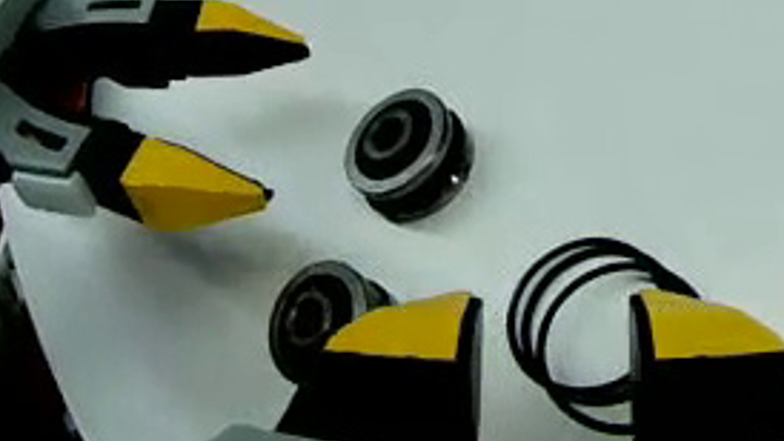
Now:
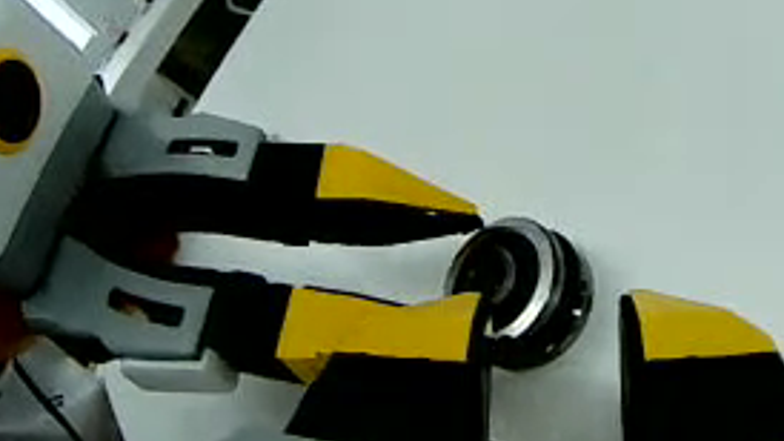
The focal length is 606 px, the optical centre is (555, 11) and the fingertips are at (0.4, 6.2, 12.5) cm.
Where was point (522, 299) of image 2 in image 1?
[407, 158]
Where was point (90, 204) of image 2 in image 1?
[19, 54]
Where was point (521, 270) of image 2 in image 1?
[413, 134]
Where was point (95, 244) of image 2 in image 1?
[16, 87]
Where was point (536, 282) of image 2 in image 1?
[424, 145]
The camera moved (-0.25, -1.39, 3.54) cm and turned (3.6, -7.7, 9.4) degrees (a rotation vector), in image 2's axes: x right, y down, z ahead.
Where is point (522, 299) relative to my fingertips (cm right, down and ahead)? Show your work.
Same point in image 1: (407, 158)
Lens distortion: too large to triangulate
Depth ~ 14.3 cm
Right of the camera ~ -0.8 cm
Down from the camera ~ 7.4 cm
Offset = (right, down, depth) - fingertips = (-0.8, 7.4, 14.3) - (0.4, 6.2, 12.5) = (-1.2, 1.2, 1.8) cm
Between the fingers? no
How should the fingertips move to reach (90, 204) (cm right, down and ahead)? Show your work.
Same point in image 1: (19, 54)
Lens distortion: too large to triangulate
Depth ~ 13.8 cm
Right of the camera ~ -14.2 cm
Down from the camera ~ 5.9 cm
Offset = (right, down, depth) - fingertips = (-14.2, 5.9, 13.8) - (0.4, 6.2, 12.5) = (-14.6, -0.3, 1.3) cm
Between the fingers? no
